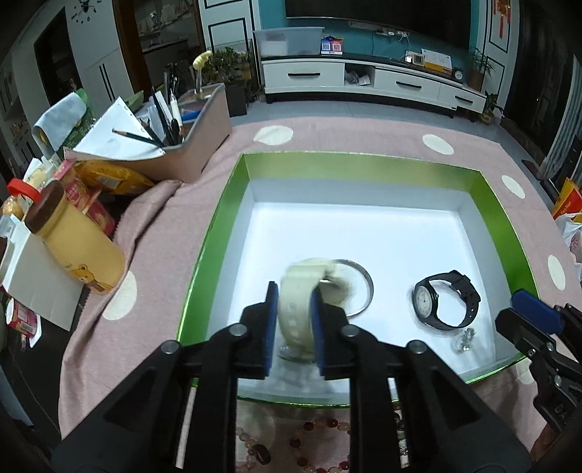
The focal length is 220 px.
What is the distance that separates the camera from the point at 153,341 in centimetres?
16.8

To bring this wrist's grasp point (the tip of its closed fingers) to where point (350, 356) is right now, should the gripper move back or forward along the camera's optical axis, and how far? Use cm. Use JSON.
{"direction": "back", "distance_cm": 6.5}

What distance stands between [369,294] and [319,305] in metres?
0.11

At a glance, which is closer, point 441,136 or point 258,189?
point 258,189

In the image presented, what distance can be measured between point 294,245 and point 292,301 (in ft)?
0.38

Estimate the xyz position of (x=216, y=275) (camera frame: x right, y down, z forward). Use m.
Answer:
(-0.058, 0.034, 0.163)

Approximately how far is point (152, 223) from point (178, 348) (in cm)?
25.1

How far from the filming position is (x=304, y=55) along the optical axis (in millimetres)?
1242

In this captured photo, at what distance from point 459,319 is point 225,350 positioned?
212 mm

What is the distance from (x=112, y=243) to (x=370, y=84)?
185.6cm

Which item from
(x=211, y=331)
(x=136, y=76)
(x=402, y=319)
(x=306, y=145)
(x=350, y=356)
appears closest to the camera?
(x=350, y=356)

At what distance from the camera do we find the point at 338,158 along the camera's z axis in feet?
0.67

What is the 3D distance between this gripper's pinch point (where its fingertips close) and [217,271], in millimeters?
66

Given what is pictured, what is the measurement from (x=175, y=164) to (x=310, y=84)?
1.54 meters

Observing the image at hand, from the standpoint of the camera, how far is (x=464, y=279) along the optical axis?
0.543 feet

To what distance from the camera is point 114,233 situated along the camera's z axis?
25.5cm

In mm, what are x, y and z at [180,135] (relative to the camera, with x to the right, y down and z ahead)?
(-162, -140, 278)

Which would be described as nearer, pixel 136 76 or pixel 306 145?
pixel 306 145

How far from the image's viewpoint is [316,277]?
11.5 cm

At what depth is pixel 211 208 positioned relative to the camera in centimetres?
27.1

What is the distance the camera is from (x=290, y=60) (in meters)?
1.25

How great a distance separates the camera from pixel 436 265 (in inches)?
7.86

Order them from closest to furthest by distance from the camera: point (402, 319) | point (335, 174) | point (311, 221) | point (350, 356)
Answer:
1. point (350, 356)
2. point (402, 319)
3. point (335, 174)
4. point (311, 221)

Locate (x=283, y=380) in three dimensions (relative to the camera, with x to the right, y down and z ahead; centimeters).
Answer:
(-0.6, 11.8, 14.8)

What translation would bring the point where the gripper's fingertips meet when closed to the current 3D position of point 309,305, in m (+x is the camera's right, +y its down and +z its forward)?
(0.009, 0.002, -0.025)

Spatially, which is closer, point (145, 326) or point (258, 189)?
point (145, 326)

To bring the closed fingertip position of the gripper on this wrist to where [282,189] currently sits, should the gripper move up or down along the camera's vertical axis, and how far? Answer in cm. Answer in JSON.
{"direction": "up", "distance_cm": 8.0}
